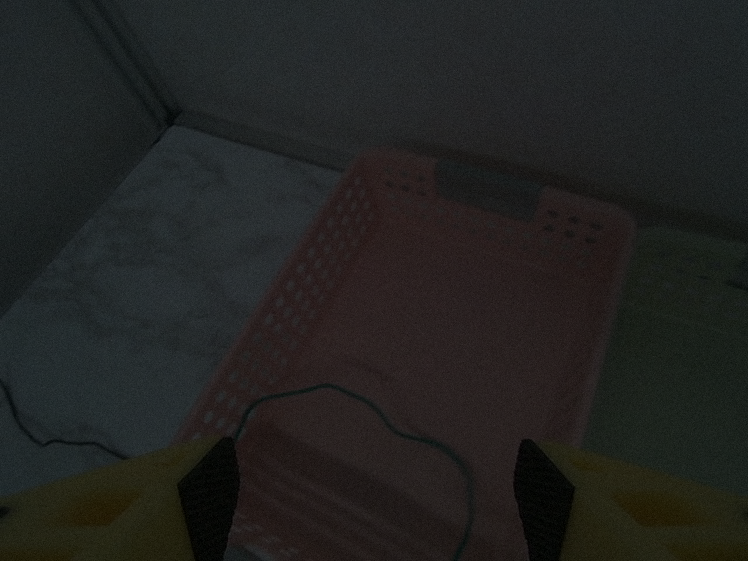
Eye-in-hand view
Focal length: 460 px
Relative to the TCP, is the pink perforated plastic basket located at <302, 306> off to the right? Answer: No.
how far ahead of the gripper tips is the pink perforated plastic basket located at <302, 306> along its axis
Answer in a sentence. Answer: In the gripper's forward direction, the gap from the tips to the pink perforated plastic basket located at <302, 306> measures 24.2 centimetres.
